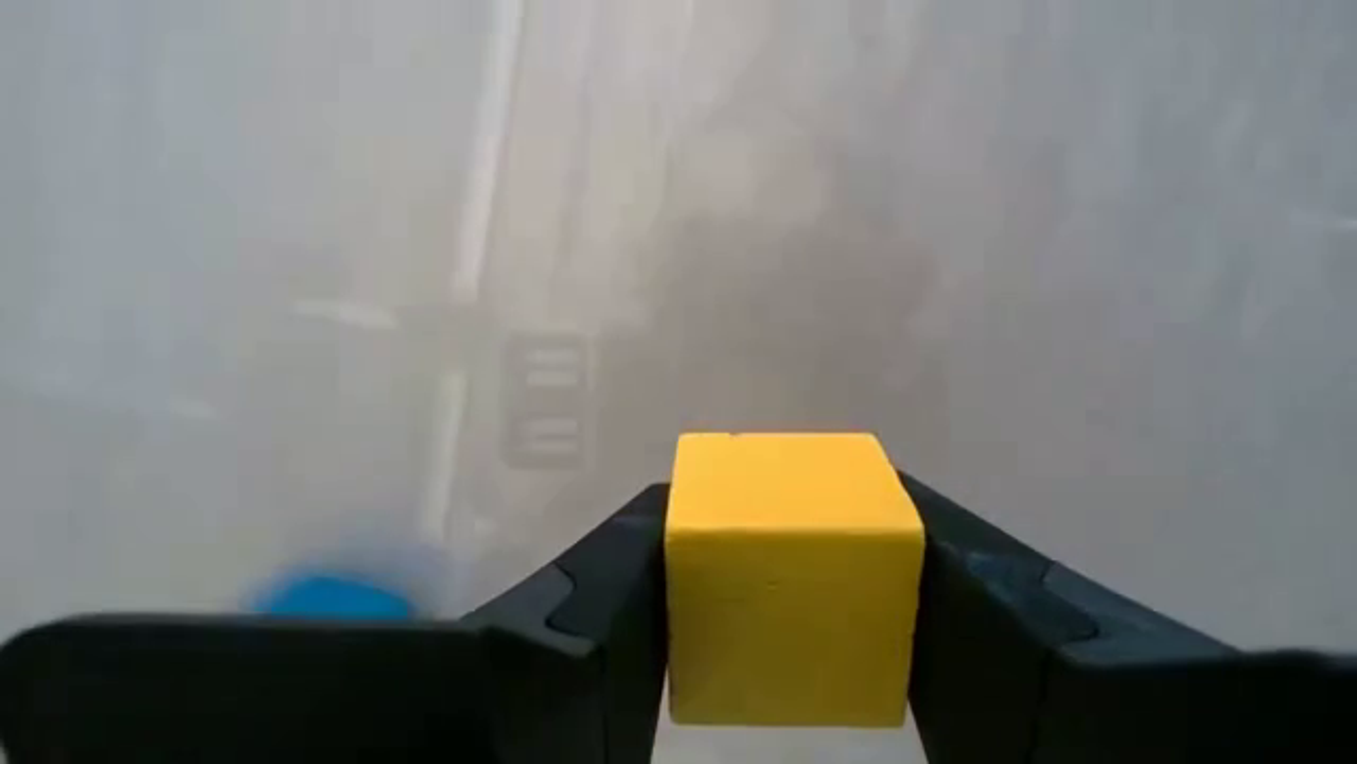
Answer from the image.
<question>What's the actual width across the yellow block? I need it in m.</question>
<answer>around 0.028 meters</answer>
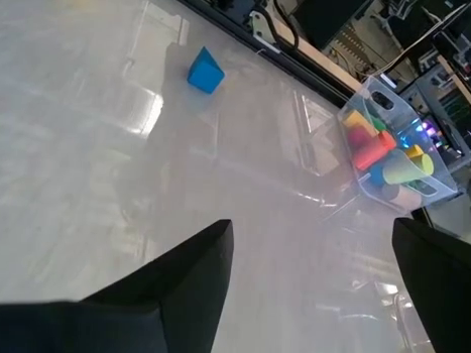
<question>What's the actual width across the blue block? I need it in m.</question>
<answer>around 0.033 meters</answer>
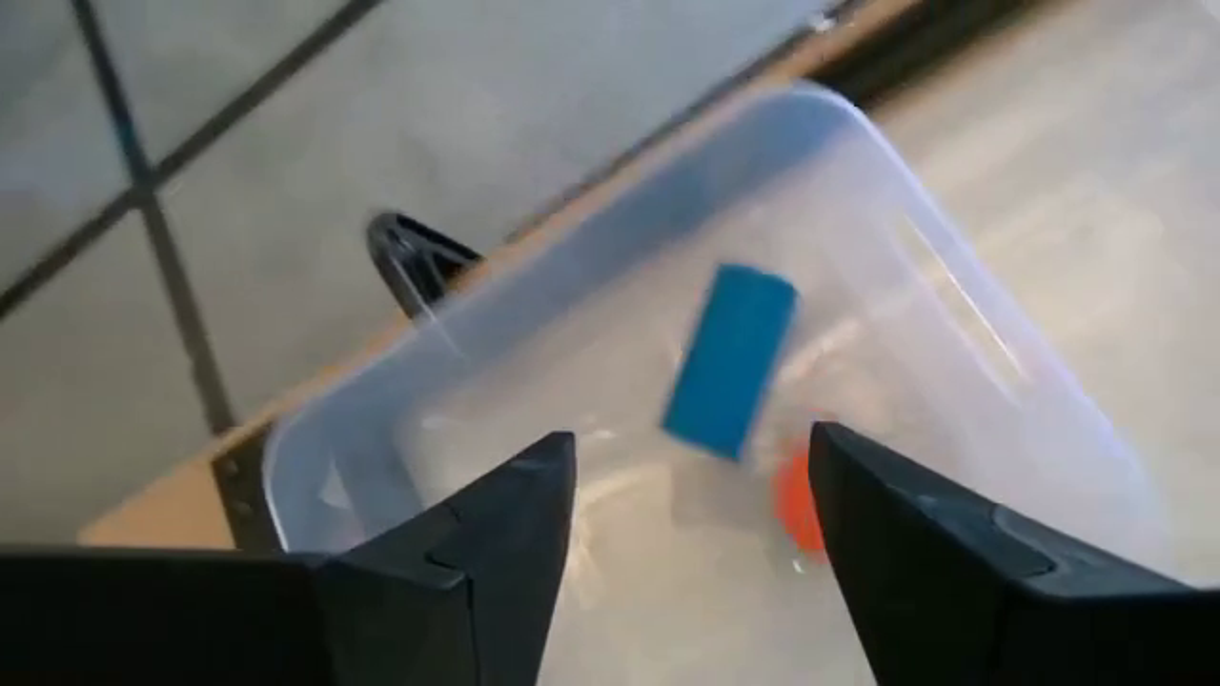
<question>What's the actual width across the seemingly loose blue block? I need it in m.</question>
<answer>around 0.030 meters</answer>
